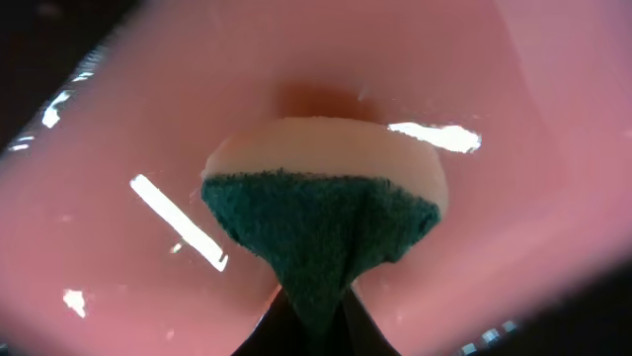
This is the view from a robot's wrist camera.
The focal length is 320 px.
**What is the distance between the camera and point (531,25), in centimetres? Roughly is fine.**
Its depth is about 9 centimetres.

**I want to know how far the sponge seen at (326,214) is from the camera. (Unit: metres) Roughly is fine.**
It's about 0.07 metres away.

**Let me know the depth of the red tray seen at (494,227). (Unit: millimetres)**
Close to 114 millimetres.

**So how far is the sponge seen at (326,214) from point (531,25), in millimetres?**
I get 80 millimetres.

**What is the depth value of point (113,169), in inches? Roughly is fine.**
4 inches, roughly.

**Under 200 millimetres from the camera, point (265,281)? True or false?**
True.

